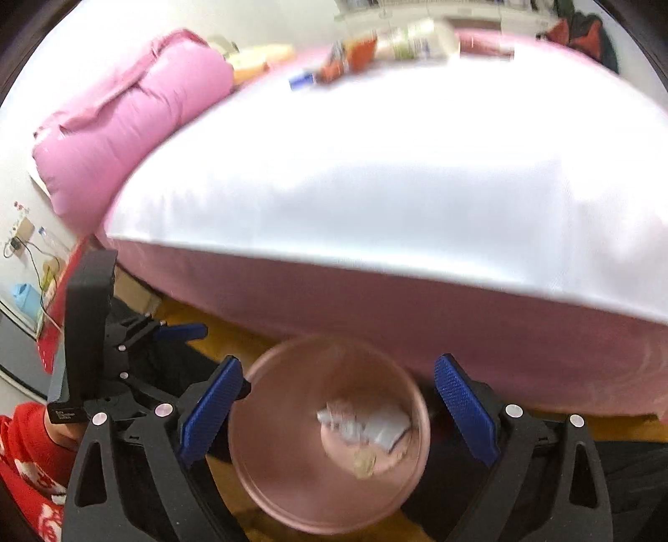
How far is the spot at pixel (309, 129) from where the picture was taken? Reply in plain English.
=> The depth is 15.4 cm.
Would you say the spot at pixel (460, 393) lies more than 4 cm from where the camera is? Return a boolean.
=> True
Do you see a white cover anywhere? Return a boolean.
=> True
